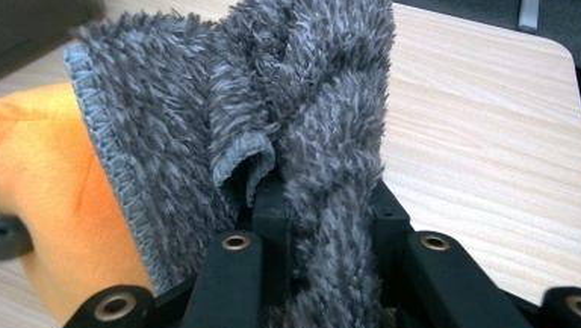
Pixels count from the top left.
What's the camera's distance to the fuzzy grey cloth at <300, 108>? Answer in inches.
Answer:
Approx. 3.4 inches.
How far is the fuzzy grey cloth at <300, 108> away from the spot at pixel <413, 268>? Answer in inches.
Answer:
Approx. 1.9 inches.
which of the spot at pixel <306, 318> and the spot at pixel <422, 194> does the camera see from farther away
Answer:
The spot at pixel <422, 194>.
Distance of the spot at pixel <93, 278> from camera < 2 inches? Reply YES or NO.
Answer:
NO.
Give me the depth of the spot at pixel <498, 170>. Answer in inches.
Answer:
Approx. 10.0 inches.
